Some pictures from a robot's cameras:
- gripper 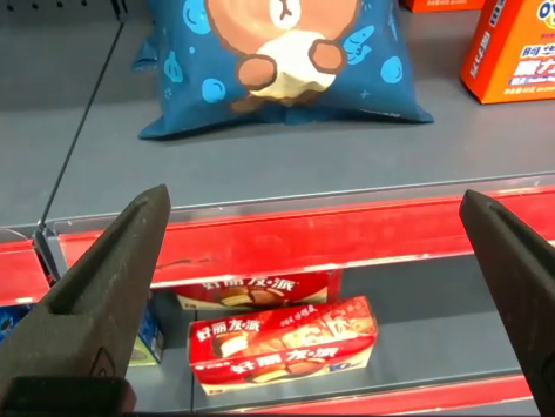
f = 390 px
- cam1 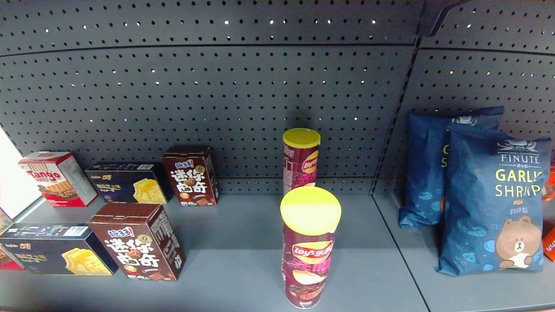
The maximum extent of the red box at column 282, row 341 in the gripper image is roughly 23 cm.
